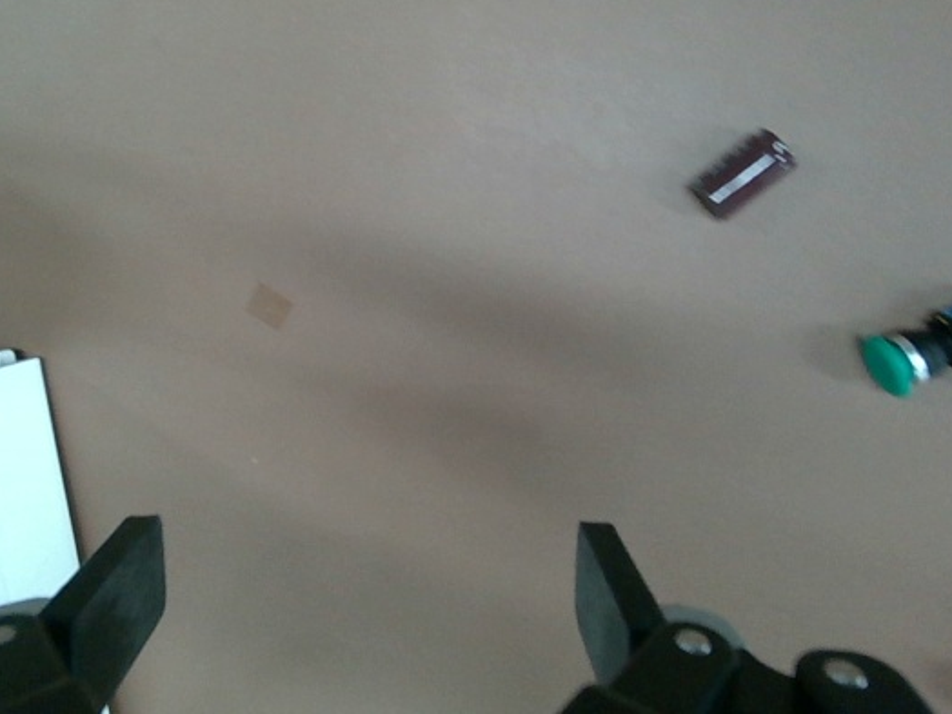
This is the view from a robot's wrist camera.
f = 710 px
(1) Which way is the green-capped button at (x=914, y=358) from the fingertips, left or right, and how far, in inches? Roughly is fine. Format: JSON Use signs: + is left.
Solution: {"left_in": -12}
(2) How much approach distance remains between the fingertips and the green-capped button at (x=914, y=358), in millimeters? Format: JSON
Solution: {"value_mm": 230}
